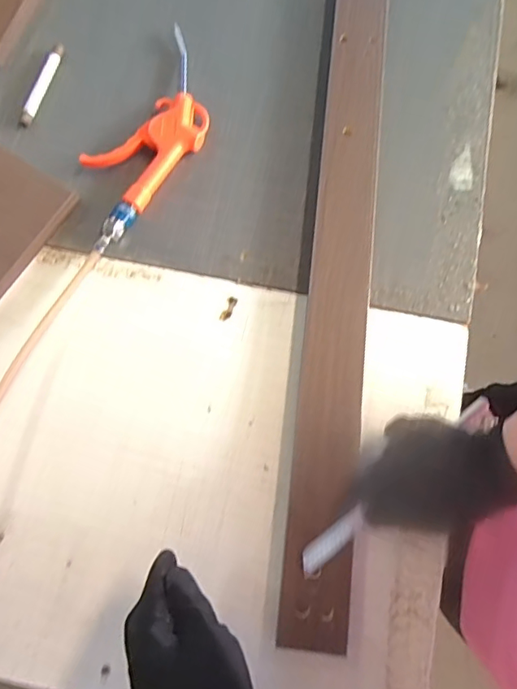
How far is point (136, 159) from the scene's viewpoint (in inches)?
21.16

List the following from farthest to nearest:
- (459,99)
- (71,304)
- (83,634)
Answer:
(459,99) > (71,304) > (83,634)

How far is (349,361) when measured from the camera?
0.48 meters

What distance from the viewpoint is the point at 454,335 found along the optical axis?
0.49 metres

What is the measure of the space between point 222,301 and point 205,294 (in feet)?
0.06

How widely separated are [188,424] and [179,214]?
0.23m

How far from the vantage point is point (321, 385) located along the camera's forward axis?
1.574 ft

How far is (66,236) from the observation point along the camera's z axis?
52.2 centimetres

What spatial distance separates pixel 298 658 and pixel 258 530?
0.343ft

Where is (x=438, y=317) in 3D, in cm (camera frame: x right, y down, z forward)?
(18.0, -2.7, 49.8)

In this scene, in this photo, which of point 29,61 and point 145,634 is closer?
point 145,634

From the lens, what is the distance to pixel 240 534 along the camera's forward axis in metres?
0.46

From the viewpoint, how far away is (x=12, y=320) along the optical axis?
1.652 feet

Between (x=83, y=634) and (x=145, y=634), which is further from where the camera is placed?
(x=83, y=634)

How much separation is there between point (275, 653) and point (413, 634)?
120 mm

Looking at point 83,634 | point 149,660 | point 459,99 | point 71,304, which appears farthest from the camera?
point 459,99

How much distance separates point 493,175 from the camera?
128.9 centimetres

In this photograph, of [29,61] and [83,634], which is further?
[29,61]

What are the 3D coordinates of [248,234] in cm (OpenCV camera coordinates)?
(-1.1, -11.7, 52.8)

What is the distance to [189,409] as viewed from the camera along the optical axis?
48.1 cm

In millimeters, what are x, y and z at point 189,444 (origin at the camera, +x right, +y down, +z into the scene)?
(-65, 95, 472)

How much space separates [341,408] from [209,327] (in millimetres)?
152

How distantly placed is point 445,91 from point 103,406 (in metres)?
0.51
